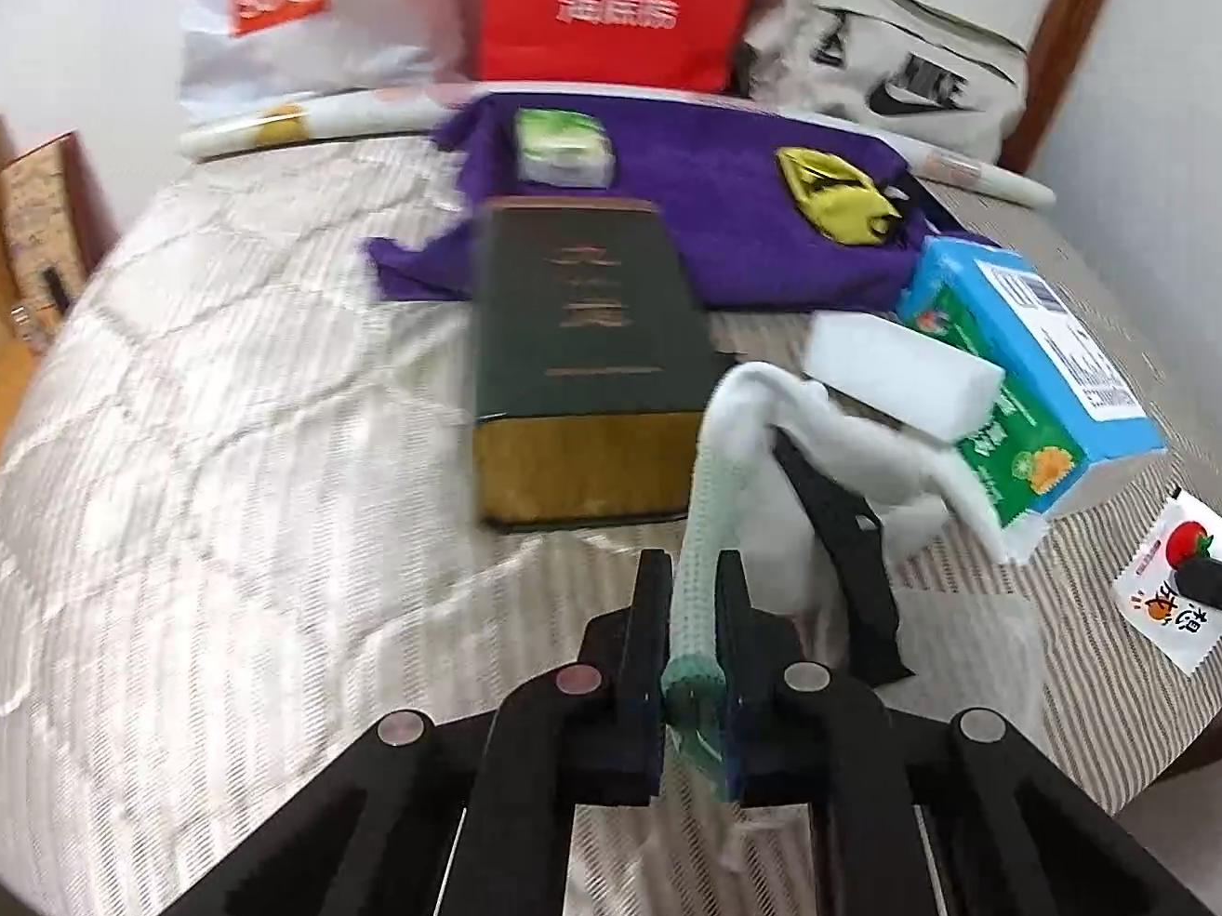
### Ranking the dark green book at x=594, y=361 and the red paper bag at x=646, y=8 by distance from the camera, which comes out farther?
the red paper bag

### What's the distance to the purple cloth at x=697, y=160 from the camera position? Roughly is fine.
approx. 40 centimeters

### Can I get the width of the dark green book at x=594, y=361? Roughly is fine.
approx. 7 centimeters

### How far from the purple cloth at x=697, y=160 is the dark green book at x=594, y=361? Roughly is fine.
approx. 30 centimeters

